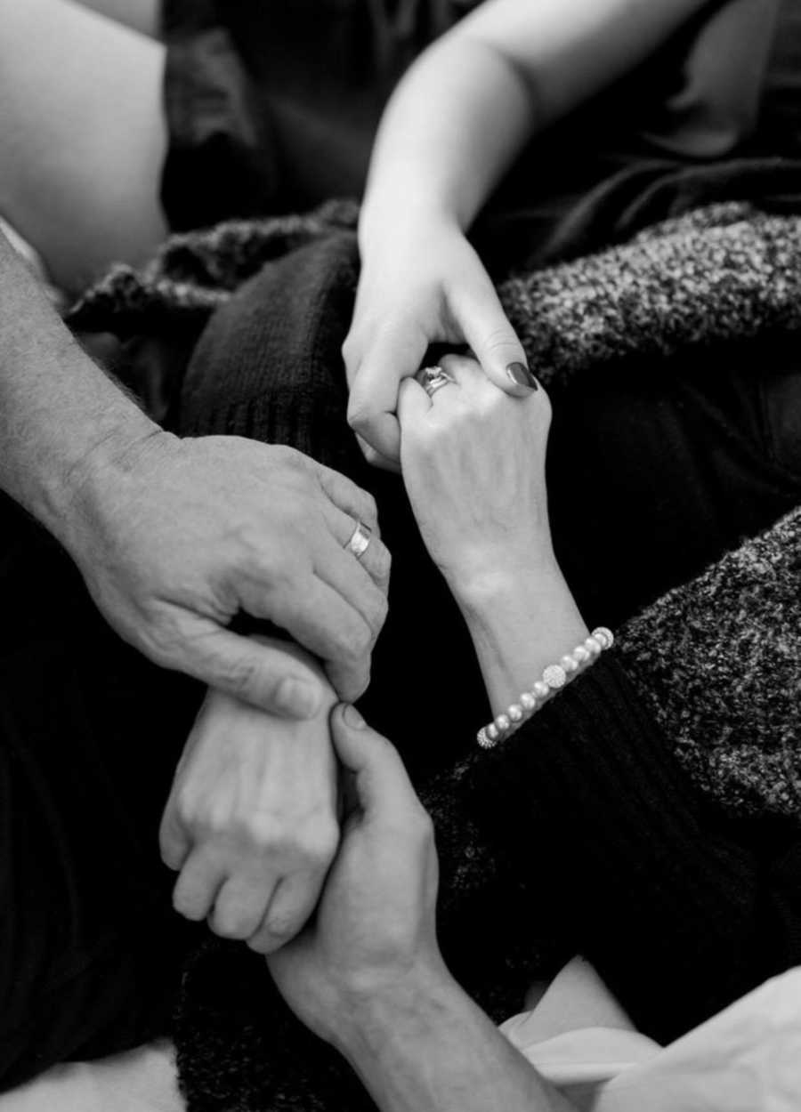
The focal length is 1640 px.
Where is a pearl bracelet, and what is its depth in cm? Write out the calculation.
Position in the image: (546, 688)
Opposite edges: (481, 745), (610, 631)
Size in the image = sqrt((610 - 481)**2 + (745 - 631)**2) = 172 px
Real size ~ 7.0 cm
Depth = focal length * real size / size in the image = 1640 * 7.0 / 172 = 66.7 cm
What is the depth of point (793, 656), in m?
0.653
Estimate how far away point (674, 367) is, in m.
0.724
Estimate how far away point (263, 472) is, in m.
0.626
